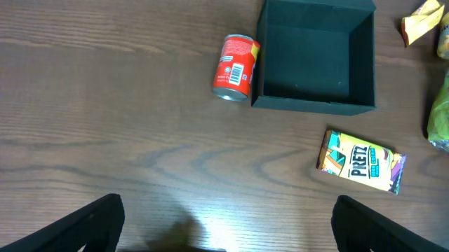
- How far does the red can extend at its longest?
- 11.7 centimetres.
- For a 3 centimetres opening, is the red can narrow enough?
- No.
